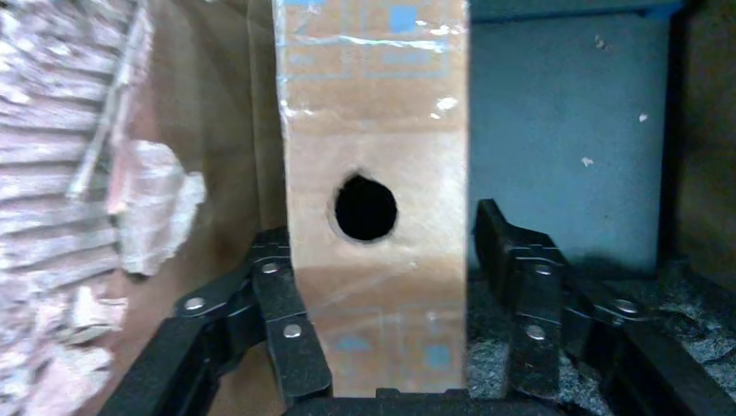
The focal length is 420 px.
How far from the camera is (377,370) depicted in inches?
4.84

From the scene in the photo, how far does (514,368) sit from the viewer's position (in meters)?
0.084

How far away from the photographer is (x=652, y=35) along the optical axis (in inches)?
9.08

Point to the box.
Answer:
[373,116]

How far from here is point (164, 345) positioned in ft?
0.307
